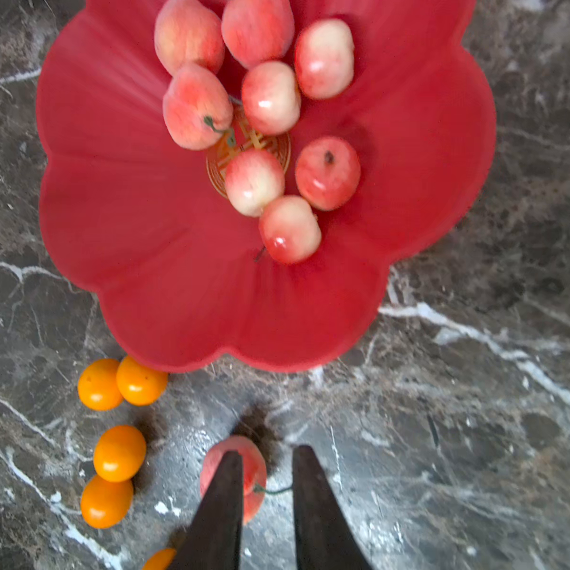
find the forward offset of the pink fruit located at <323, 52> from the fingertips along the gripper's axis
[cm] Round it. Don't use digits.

thirteen centimetres

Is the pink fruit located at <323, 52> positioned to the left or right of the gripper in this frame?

right

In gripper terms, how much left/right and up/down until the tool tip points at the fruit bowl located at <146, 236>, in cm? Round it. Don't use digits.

eight centimetres to the left; two centimetres up

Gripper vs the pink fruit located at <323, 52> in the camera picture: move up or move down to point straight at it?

up

